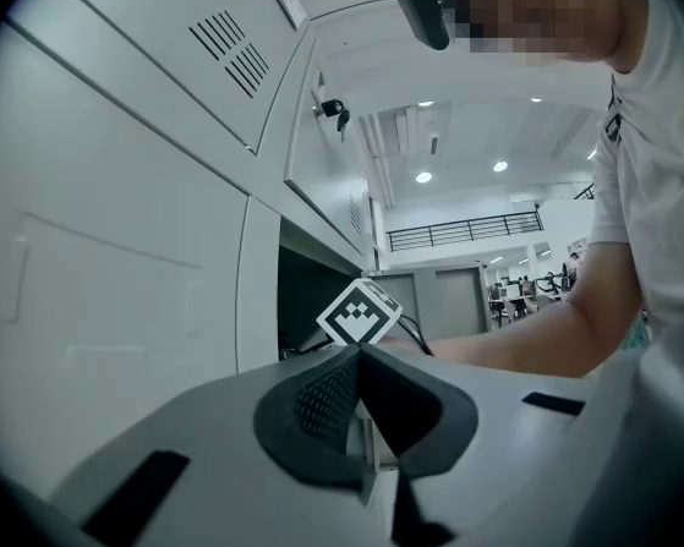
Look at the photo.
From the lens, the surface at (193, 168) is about 0.064 metres away.
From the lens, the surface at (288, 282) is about 0.453 metres away.
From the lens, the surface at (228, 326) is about 0.079 metres away.
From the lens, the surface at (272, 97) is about 0.113 metres away.
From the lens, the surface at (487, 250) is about 5.076 metres away.
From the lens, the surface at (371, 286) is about 0.221 metres away.
